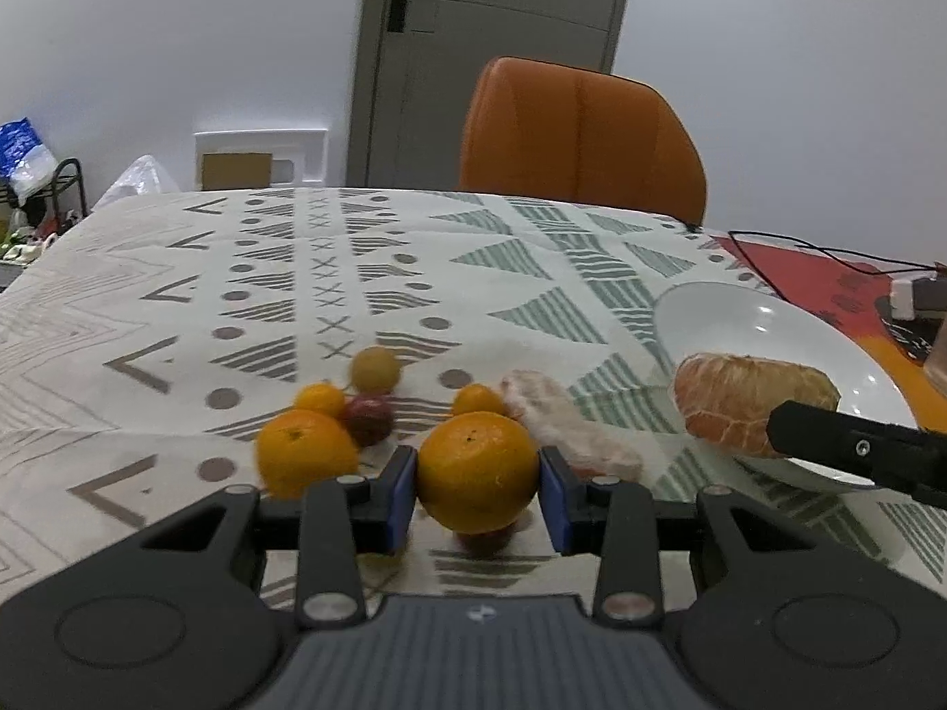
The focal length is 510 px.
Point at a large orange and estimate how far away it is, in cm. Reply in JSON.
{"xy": [476, 465], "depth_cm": 13.3}
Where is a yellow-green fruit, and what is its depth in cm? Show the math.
Pixel: (376, 369)
Endpoints: (350, 370), (400, 370)
Apparent size = 400 - 350 = 50 px
Real size ≈ 2.5 cm
Distance = focal length · real size / apparent size = 510 · 2.5 / 50 = 25.5 cm
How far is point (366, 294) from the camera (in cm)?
32.6
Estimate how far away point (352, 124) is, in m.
1.541
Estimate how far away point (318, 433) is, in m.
0.188
